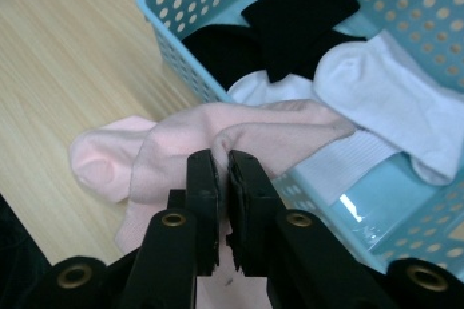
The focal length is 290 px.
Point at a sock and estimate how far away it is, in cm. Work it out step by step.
Location: (373, 84)
Edges: (333, 48), (462, 149)
Size in the image = √((462 - 333)² + (149 - 48)²) = 164 px
Actual size ≈ 14.0 cm
Distance = focal length × actual size / size in the image = 290 × 14.0 / 164 = 24.8 cm
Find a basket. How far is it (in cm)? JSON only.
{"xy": [399, 218], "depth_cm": 25.7}
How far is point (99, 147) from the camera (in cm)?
26.8
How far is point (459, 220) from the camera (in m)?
0.210
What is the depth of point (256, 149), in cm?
11.7
